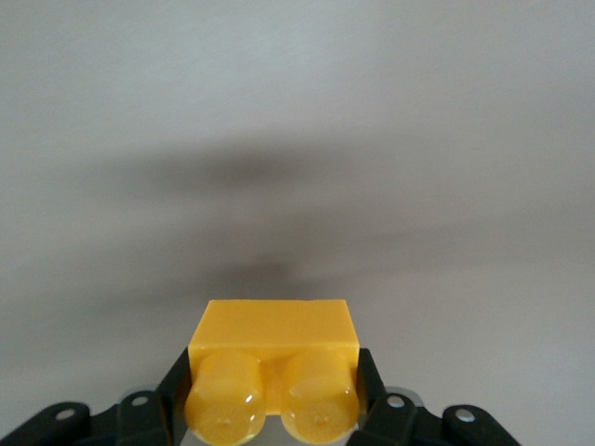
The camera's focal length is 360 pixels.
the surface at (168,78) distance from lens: 21.3 centimeters
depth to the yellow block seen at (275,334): 13.2 centimeters
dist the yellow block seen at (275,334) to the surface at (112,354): 19.3 centimeters
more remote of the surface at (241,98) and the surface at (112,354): The surface at (112,354)
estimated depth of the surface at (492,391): 33.4 centimeters
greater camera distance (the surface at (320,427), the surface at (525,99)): The surface at (525,99)
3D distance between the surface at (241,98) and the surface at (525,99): 19.5 centimeters
